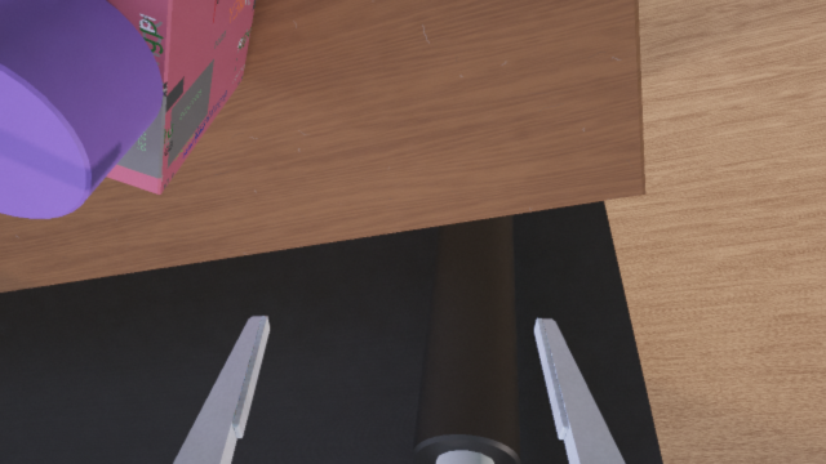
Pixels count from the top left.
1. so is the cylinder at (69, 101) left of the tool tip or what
Yes
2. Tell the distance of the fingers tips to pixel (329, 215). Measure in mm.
184 millimeters
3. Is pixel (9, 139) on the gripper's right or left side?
Left
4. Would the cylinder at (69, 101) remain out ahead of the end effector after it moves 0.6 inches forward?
Yes
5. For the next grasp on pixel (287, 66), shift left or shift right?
Left
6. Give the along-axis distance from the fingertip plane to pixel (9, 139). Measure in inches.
0.9 inches
